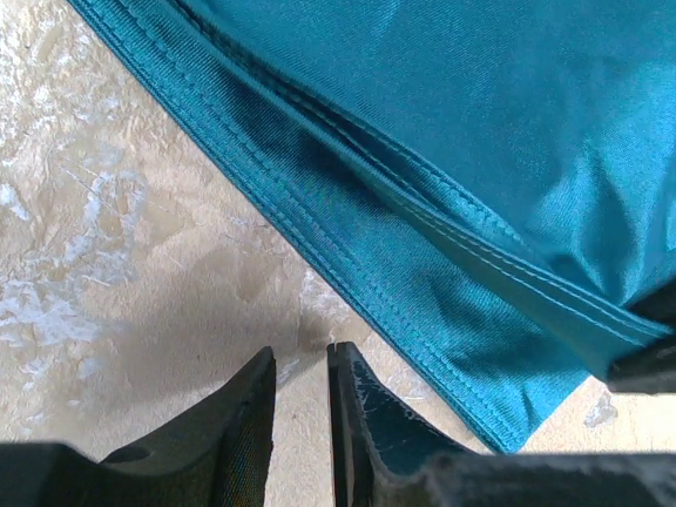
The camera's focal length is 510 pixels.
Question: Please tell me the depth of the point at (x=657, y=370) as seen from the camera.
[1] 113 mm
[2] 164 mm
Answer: 1

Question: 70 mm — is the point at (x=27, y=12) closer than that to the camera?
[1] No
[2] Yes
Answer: 1

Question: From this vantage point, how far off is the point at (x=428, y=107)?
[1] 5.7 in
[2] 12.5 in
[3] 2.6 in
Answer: 1

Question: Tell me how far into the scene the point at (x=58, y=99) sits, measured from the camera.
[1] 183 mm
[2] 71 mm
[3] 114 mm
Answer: 3

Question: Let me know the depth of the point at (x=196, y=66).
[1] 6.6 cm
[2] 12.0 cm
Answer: 2

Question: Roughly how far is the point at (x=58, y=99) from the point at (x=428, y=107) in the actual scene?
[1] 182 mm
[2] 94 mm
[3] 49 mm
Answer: 2

